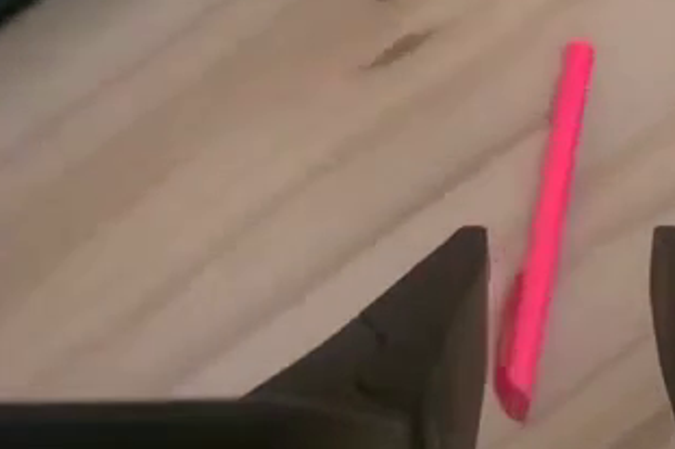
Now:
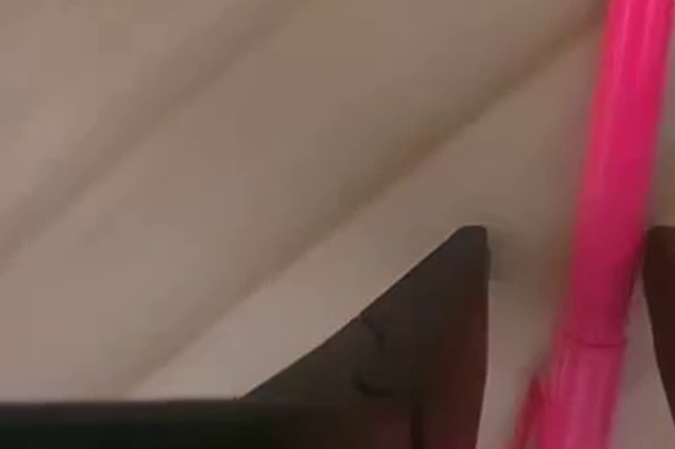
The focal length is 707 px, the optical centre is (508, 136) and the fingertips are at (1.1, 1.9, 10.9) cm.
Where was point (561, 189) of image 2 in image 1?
[525, 197]
